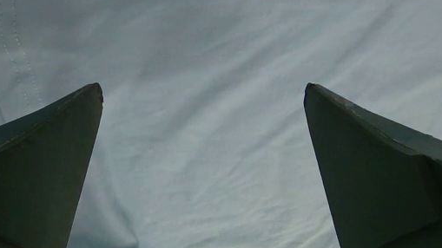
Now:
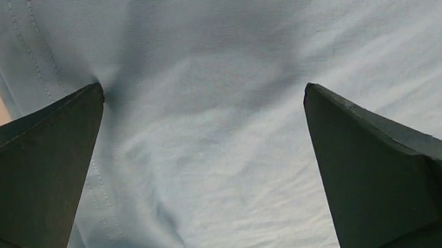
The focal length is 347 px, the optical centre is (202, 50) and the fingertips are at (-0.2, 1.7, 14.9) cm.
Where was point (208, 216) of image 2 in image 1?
[157, 212]
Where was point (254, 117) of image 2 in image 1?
[194, 119]
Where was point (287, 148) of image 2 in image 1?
[222, 147]
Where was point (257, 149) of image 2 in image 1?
[197, 148]
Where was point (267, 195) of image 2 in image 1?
[207, 191]
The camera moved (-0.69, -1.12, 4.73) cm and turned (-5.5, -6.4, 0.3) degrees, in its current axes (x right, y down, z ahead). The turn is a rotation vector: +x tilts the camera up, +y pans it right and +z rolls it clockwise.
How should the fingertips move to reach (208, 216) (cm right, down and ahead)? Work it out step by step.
In image 1: (157, 212)
Lens distortion: small
Without the rotation = (157, 212) rotated by (5.5, 6.4, -0.3) degrees = (198, 172)
Parallax in y = 172 - 216 = -44 px
Pixels from centre = 172 - 50 = 122 px
Depth = (focal length * move down - pixels from centre * move ahead) / parallax = (347 * (-1.12) - 122 * 4.73) / (-44) = (-388.64 - 577.06) / (-44) = -965.7 / (-44) = 21.9 cm
Right of the camera = (x - centre x) * depth / focal length = (208 - 202) * 21.9 / 347 = 0.4 cm
Down from the camera = (y - centre y) * depth / focal length = (216 - 50) * 21.9 / 347 = 10.5 cm
Offset = (right, down, depth) - fingertips = (0.4, 10.5, 21.9) - (-0.2, 1.7, 14.9) = (0.6, 8.8, 7.0) cm
Between the fingers? no
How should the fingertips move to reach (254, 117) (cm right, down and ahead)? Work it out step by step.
In image 1: (194, 119)
Lens distortion: small
Without the rotation = (194, 119) rotated by (5.5, 6.4, -0.3) degrees = (233, 85)
Parallax in y = 85 - 117 = -32 px
Pixels from centre = 85 - 50 = 35 px
Depth = (focal length * move down - pixels from centre * move ahead) / parallax = (347 * (-1.12) - 35 * 4.73) / (-32) = (-388.64 - 165.55) / (-32) = -554.19 / (-32) = 17.3 cm
Right of the camera = (x - centre x) * depth / focal length = (254 - 202) * 17.3 / 347 = 2.6 cm
Down from the camera = (y - centre y) * depth / focal length = (117 - 50) * 17.3 / 347 = 3.3 cm
Offset = (right, down, depth) - fingertips = (2.6, 3.3, 17.3) - (-0.2, 1.7, 14.9) = (2.8, 1.6, 2.4) cm
Between the fingers? no
